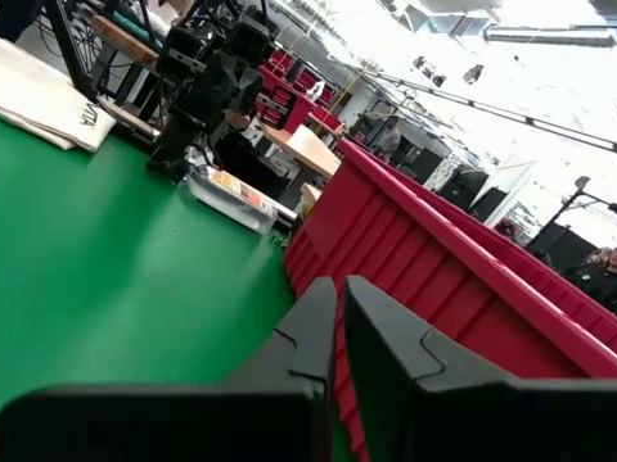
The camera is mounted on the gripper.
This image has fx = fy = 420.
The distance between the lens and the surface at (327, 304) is 8.4cm.
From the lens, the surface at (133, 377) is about 30.3cm away.
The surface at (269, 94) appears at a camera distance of 58.9cm.
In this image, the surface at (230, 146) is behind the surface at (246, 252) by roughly 219.8cm.
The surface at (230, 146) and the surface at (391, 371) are 288.4cm apart.
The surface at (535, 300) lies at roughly 27.2cm from the camera.
